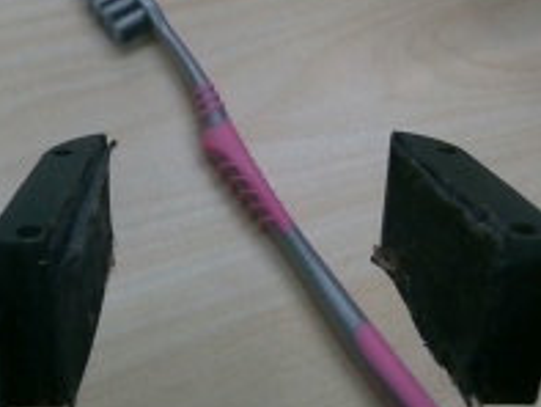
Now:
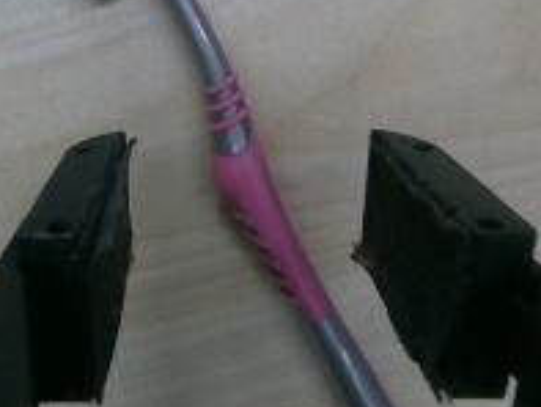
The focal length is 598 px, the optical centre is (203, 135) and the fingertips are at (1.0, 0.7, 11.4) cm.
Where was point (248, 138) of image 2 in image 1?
[224, 119]
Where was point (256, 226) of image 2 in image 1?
[235, 174]
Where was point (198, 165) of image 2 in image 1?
[189, 148]
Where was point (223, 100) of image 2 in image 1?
[205, 97]
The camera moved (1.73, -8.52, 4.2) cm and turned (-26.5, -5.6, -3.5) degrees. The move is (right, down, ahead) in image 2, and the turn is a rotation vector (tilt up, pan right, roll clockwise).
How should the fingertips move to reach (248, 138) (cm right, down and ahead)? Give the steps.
In image 1: (224, 119)
Lens distortion: small
Corrected for the turn = (224, 119) rotated by (26.5, 5.6, 3.5) degrees = (301, -181)
Parallax in y = -181 - 138 = -319 px
Pixels from centre = -181 - 135 = -316 px
Depth = (focal length · move down - pixels from centre · move ahead) / parallax = (598 · (-8.52) - (-316) · 4.2) / (-319) = (-5094.96 - (-1327.2)) / (-319) = -3767.76 / (-319) = 11.8 cm
Right of the camera = (x - centre x) · depth / focal length = (248 - 203) · 11.8 / 598 = 0.9 cm
Down from the camera = (y - centre y) · depth / focal length = (138 - 135) · 11.8 / 598 = 0.1 cm
From the fingertips = (right, down, depth) - fingertips = (0.9, 0.1, 11.8) - (1.0, 0.7, 11.4) = (-0.1, -0.6, 0.4) cm
Between the fingers? maybe
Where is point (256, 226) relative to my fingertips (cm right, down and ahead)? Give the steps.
In image 1: (235, 174)
Lens distortion: small
Corrected for the turn = (235, 174) rotated by (26.5, 5.6, 3.5) degrees = (307, -113)
Parallax in y = -113 - 226 = -339 px
Pixels from centre = -113 - 135 = -248 px
Depth = (focal length · move down - pixels from centre · move ahead) / parallax = (598 · (-8.52) - (-248) · 4.2) / (-339) = (-5094.96 - (-1041.6)) / (-339) = -4053.36 / (-339) = 12.0 cm
Right of the camera = (x - centre x) · depth / focal length = (256 - 203) · 12.0 / 598 = 1.1 cm
Down from the camera = (y - centre y) · depth / focal length = (226 - 135) · 12.0 / 598 = 1.8 cm
From the fingertips = (right, down, depth) - fingertips = (1.1, 1.8, 12.0) - (1.0, 0.7, 11.4) = (0.1, 1.1, 0.6) cm
Between the fingers? maybe
